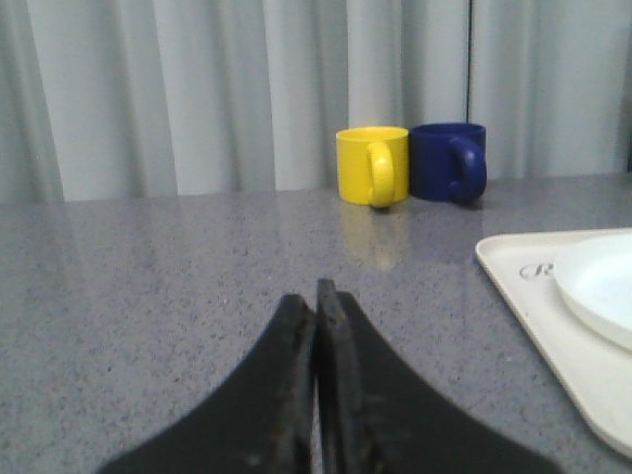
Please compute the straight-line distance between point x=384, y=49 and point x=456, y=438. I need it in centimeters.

64.0

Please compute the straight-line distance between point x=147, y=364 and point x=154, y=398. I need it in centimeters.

3.8

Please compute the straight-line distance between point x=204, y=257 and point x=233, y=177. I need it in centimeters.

24.9

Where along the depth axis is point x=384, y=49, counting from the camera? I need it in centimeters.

64.8

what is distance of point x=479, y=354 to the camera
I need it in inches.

13.0

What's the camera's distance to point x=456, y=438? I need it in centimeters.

6.6

